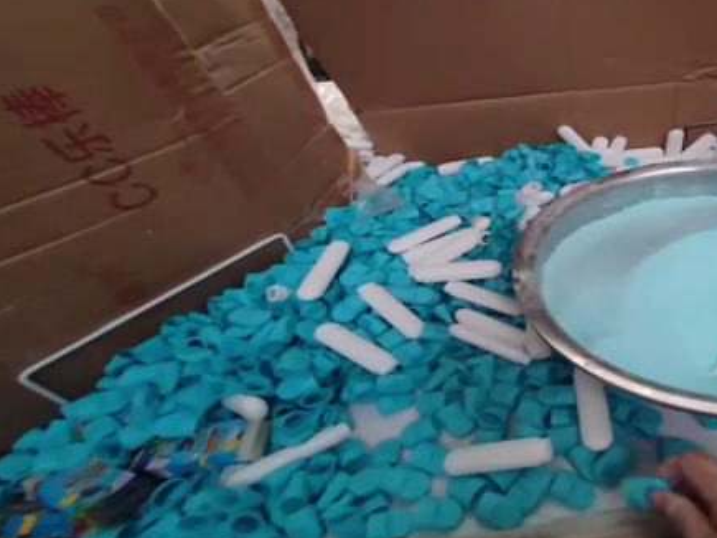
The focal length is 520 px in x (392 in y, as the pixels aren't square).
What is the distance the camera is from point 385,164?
75.8 centimetres

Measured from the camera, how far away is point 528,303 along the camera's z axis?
0.414m

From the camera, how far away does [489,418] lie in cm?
45.3

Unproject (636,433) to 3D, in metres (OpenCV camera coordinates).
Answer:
(0.212, 0.175, 0.395)

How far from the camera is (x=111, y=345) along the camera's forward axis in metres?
0.605

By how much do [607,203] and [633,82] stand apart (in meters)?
0.225

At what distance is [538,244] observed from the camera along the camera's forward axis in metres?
0.487

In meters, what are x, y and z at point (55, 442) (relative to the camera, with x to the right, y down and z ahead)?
(-0.220, 0.175, 0.584)

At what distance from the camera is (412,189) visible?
2.243 feet

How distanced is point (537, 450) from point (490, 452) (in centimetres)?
3.8

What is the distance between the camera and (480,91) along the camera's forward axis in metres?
0.616

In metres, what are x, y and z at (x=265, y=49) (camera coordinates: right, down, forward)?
(-0.100, -0.313, 0.589)

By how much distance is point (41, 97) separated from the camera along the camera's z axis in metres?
0.453

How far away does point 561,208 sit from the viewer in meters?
0.504

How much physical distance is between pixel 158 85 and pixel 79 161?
99 millimetres
